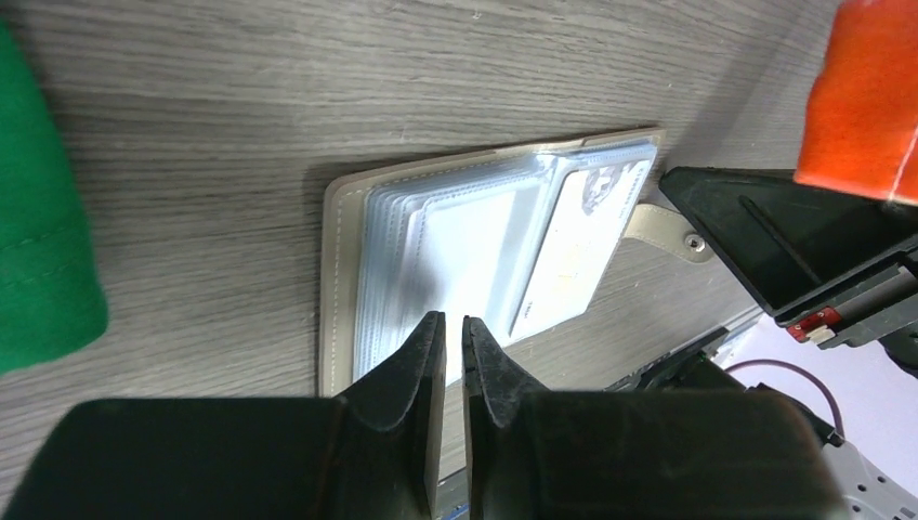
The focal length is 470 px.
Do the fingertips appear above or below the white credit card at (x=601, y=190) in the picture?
below
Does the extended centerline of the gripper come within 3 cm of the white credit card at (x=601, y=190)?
no
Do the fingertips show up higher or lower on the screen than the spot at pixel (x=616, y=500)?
higher
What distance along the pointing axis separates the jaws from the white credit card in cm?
6.3 cm
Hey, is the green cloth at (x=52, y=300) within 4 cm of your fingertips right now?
no
